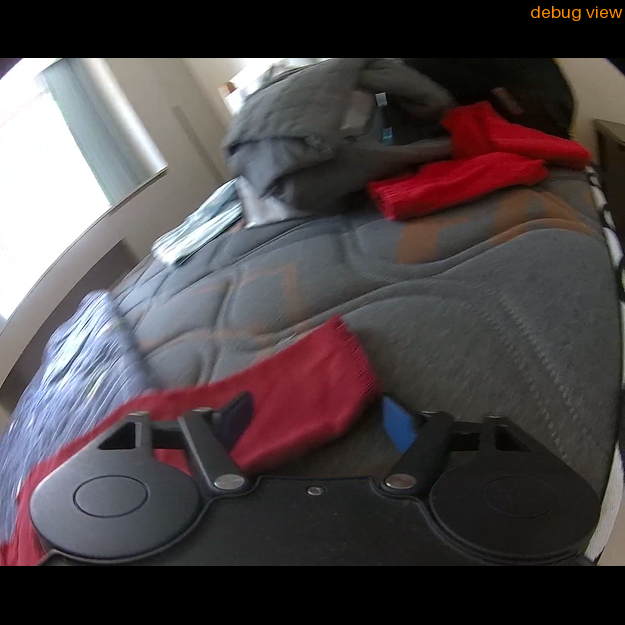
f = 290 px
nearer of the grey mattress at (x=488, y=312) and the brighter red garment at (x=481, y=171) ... the grey mattress
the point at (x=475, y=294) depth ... 191 mm
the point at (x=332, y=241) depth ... 354 mm
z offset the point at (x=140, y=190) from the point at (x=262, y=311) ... 1101 mm
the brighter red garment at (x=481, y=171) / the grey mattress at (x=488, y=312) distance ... 206 mm
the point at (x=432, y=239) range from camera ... 263 mm
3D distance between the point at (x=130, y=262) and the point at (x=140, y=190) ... 454 mm
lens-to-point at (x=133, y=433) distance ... 77 mm
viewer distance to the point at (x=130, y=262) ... 1515 mm
